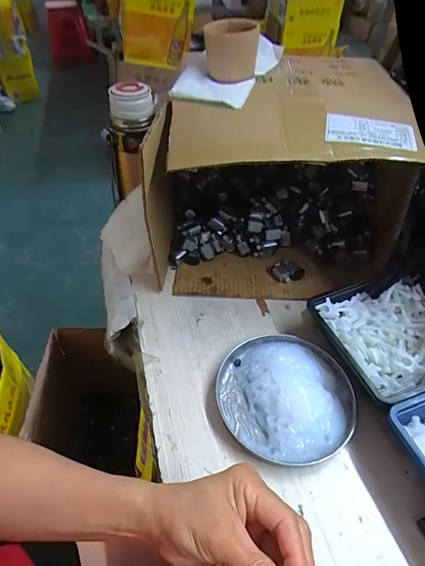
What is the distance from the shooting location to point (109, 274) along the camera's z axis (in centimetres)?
53.2

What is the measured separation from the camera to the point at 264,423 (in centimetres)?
37.0

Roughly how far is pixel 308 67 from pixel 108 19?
2.122 metres

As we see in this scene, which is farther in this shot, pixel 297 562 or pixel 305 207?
pixel 305 207

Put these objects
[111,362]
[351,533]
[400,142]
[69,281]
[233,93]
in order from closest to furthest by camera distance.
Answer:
[351,533] < [400,142] < [233,93] < [111,362] < [69,281]

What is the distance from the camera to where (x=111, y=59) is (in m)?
1.828

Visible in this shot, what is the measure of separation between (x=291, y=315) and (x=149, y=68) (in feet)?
5.290

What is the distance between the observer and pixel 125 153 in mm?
459

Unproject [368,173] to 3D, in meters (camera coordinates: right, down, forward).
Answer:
(0.237, -0.167, 0.539)

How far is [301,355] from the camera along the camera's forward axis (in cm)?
40.8

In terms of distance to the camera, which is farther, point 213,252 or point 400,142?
point 213,252

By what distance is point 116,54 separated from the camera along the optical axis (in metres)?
1.712

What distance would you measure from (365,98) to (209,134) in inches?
8.59

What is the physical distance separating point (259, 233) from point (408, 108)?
252 millimetres

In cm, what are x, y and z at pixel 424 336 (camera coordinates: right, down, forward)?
(23.5, 5.9, 39.2)

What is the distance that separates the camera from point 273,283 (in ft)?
1.683

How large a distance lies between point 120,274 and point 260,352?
0.241 m

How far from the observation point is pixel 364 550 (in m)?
0.300

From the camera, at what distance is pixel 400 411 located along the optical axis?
0.326 m

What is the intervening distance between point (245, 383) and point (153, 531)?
18.9cm

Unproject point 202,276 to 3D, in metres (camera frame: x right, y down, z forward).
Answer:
(-0.014, -0.009, 0.514)

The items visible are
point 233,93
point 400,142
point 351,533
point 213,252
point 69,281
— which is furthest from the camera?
point 69,281
